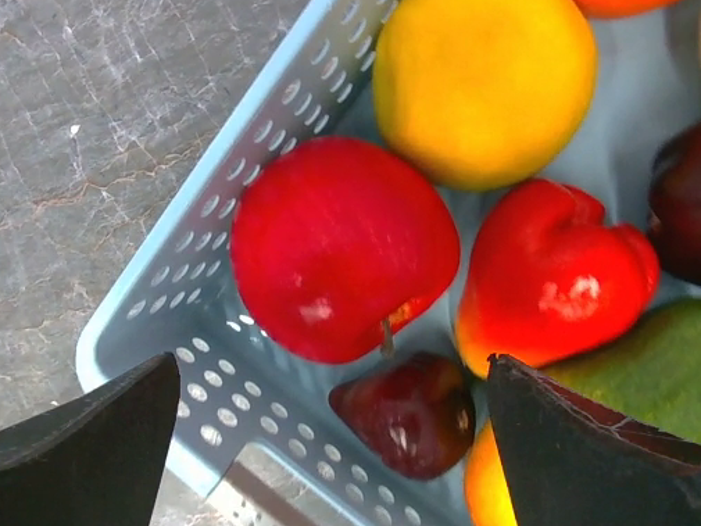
Asked to hand over the right-hand one of the two as seen in the picture, which would you give, the yellow fruit at (483, 77) or the red fruit at (344, 249)?
(a) the yellow fruit (b) the red fruit
a
If a gradient fades the image to black at its bottom edge, which of the red fruit at (344, 249) or the yellow fruit at (483, 77) would be dimmed more?
(a) the yellow fruit (b) the red fruit
b
To spot the yellow fruit at (483, 77) near the end of an edge-to-edge sweep of the photo, should the sweep begin at the left or right edge?
(a) left (b) right
a
